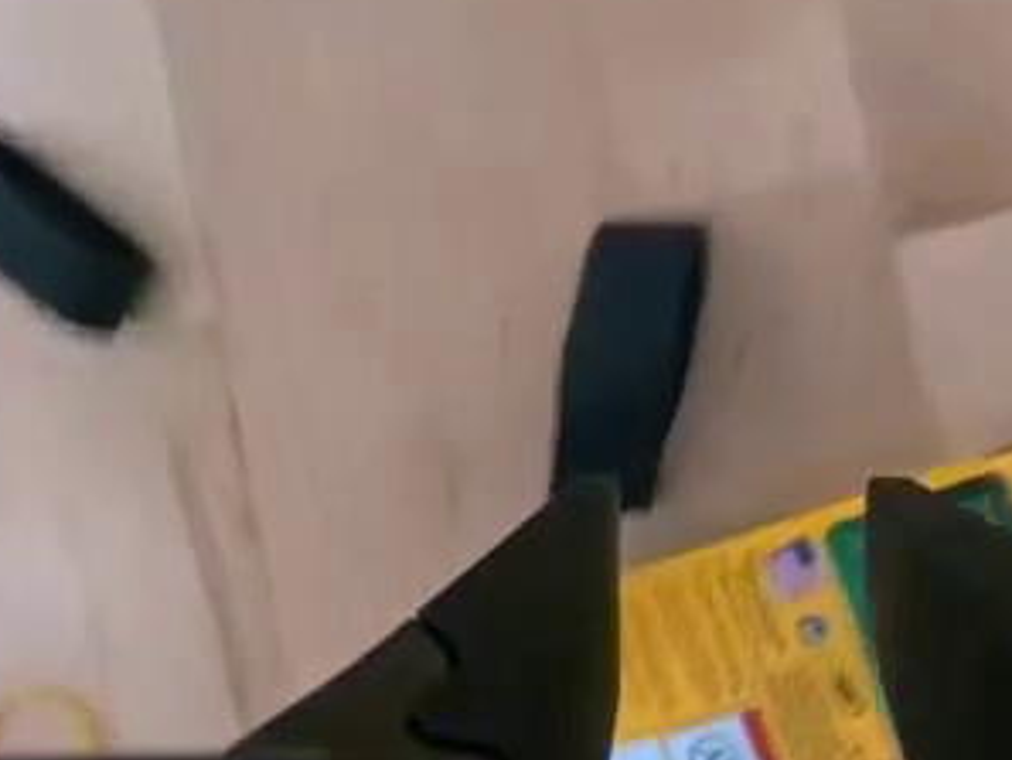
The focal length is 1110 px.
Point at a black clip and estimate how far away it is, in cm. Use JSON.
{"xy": [632, 352], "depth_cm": 19.4}
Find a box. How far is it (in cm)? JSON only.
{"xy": [802, 720], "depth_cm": 19.5}
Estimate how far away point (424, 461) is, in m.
0.225
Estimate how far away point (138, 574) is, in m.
0.242
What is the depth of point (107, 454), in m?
0.244
